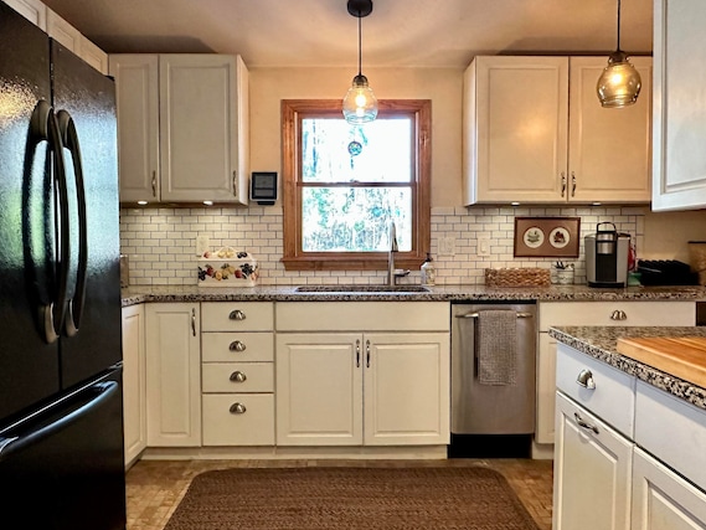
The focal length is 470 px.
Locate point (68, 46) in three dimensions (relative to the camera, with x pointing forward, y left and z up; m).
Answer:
(2.27, 1.38, 1.07)

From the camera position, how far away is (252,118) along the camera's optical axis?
3049 millimetres

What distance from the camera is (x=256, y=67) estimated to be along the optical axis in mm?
3022

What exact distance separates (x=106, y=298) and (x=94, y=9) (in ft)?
5.73

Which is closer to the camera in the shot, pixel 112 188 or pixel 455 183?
pixel 112 188

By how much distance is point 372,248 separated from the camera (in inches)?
122

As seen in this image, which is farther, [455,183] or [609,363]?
[455,183]

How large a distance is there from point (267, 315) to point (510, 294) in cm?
130

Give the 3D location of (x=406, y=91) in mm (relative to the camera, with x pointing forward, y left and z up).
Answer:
(3039, -351, 1141)

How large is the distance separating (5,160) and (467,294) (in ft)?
6.61

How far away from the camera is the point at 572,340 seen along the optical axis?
1.31 meters

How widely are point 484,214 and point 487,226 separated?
8 centimetres

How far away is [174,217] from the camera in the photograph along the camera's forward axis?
3046 millimetres

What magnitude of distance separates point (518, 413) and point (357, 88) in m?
1.91

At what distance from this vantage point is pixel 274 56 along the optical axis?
2.90 m

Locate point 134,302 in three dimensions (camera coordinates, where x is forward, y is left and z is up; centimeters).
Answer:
(236, 110, -19)

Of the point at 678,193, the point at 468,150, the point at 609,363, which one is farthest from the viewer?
the point at 468,150

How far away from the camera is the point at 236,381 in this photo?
8.21ft

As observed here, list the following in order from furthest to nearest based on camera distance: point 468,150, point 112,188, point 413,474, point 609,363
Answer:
point 468,150, point 413,474, point 112,188, point 609,363

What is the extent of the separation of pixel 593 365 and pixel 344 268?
1.99 metres

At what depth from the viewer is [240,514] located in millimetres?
2035

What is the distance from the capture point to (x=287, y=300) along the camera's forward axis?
8.15 feet

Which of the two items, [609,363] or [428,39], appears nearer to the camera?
[609,363]
